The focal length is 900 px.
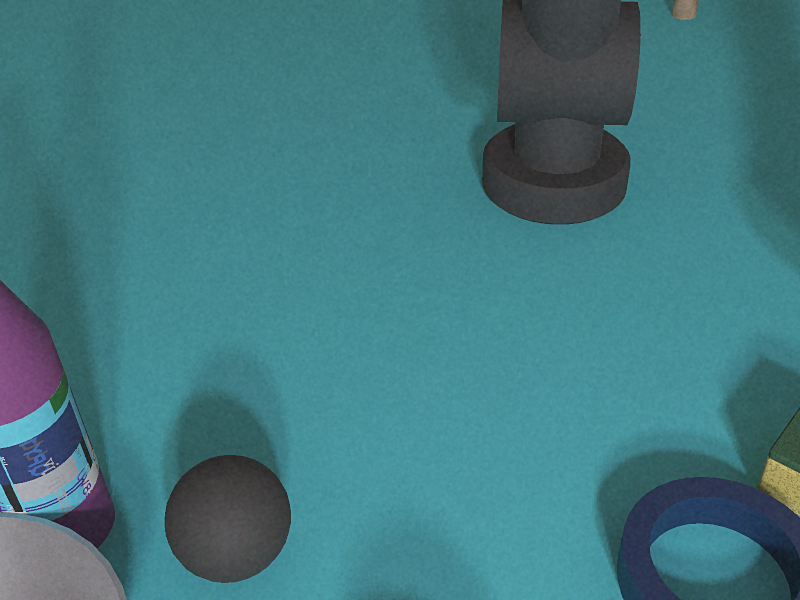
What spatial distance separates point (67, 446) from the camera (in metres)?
0.464

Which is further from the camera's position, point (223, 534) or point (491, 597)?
point (491, 597)

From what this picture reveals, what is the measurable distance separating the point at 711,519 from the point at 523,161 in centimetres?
34.6

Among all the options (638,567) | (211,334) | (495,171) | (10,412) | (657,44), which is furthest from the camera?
(657,44)

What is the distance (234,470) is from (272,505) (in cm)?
2.7

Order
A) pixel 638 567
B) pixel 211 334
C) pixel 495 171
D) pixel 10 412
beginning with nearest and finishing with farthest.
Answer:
1. pixel 10 412
2. pixel 638 567
3. pixel 211 334
4. pixel 495 171

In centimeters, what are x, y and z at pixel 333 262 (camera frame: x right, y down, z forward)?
(-5.3, -3.0, 71.3)

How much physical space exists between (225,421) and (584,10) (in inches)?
14.76

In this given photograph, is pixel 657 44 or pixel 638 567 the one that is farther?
pixel 657 44

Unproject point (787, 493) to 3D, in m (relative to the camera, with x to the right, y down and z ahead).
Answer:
(0.219, 0.109, 0.510)

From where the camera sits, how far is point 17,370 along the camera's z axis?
1.381 ft

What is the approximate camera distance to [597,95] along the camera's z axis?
67.9 centimetres

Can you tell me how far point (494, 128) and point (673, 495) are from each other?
46.5 centimetres

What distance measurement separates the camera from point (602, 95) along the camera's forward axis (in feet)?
2.227

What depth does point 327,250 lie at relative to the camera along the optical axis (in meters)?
0.725

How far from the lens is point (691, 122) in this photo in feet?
2.849

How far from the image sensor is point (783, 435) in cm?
51.2

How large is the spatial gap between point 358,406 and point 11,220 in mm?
381

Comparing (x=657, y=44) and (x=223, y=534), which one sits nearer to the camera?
(x=223, y=534)

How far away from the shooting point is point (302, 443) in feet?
1.864

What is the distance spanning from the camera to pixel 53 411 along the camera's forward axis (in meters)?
0.448

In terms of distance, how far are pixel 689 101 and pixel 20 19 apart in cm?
80.3

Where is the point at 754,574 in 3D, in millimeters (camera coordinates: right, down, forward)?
(191, 148, 486)
